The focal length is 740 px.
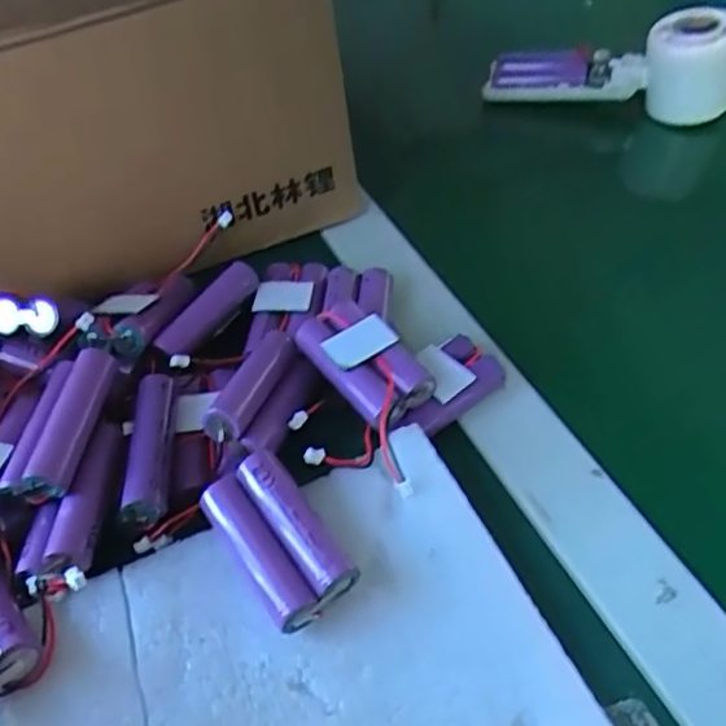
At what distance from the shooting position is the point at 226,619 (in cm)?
28.7

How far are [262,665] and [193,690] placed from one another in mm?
26

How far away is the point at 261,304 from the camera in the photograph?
387 millimetres

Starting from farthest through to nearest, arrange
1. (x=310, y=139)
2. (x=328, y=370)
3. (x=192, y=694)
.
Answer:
1. (x=310, y=139)
2. (x=328, y=370)
3. (x=192, y=694)

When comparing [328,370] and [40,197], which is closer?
[328,370]

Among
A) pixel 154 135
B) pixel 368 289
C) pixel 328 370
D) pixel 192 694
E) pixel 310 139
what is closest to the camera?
pixel 192 694

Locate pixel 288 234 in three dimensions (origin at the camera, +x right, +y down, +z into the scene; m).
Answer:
(-0.044, -0.077, 0.440)

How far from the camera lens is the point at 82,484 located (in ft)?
0.998

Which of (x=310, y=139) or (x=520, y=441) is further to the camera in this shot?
(x=310, y=139)

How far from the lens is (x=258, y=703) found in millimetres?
265

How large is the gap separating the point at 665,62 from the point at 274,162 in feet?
0.895

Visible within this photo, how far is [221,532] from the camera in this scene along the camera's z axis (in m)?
0.312

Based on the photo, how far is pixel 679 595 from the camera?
28.8cm

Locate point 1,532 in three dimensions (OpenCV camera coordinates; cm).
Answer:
(-15.3, 7.2, 31.4)

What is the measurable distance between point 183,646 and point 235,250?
0.228 meters

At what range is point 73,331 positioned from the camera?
34.0 centimetres

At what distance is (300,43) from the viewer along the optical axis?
16.40 inches

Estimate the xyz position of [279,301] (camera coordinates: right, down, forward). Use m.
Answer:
(-0.044, -0.032, 0.389)

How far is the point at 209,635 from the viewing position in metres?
0.282

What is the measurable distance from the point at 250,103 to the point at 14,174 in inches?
5.68

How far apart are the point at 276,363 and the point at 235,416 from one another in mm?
46

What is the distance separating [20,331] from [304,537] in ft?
0.573
